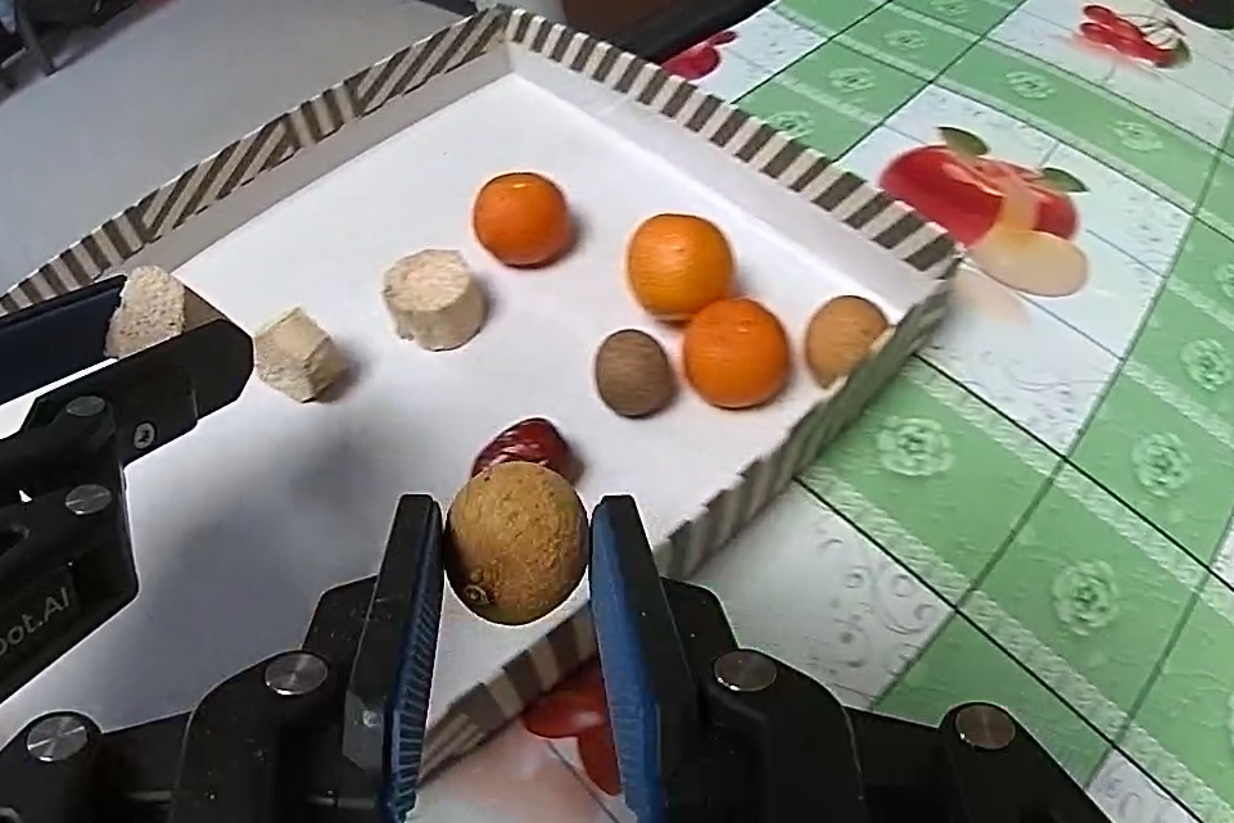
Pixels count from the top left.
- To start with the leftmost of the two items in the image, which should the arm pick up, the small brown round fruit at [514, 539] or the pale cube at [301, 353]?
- the pale cube
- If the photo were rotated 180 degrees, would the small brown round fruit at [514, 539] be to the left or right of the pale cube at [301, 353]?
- left
